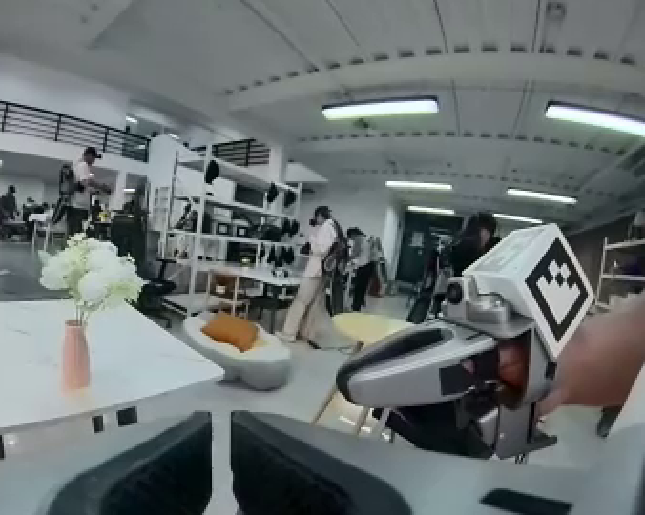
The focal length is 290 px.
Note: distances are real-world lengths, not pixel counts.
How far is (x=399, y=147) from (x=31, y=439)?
5.027 m

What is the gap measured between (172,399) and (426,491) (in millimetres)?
1916

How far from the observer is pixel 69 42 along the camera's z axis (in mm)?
1553

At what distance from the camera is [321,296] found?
315.0 centimetres

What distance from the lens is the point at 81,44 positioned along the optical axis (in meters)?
1.658

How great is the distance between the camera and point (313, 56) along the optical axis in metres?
2.576

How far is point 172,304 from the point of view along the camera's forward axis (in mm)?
2917

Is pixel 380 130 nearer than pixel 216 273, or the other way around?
pixel 216 273

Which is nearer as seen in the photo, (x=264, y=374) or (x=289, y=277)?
(x=264, y=374)

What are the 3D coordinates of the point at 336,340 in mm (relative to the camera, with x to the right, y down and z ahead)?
(195, 968, 3425)

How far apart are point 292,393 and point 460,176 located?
463.2cm

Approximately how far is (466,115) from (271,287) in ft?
10.275

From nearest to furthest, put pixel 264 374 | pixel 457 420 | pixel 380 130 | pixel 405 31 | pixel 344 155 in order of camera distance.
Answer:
pixel 457 420 → pixel 264 374 → pixel 405 31 → pixel 380 130 → pixel 344 155

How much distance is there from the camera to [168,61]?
96.49 inches

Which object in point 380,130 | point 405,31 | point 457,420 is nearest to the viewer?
point 457,420

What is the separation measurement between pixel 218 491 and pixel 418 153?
4.821 metres

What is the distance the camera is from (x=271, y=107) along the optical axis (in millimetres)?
3616

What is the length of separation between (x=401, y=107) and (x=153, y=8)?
2373mm

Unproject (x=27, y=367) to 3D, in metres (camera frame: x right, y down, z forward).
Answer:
(-0.583, 0.235, 0.359)

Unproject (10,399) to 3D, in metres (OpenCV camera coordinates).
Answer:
(-0.503, 0.253, 0.262)

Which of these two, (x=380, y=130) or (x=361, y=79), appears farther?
(x=380, y=130)

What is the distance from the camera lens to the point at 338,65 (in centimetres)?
273.4

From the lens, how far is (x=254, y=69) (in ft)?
9.180
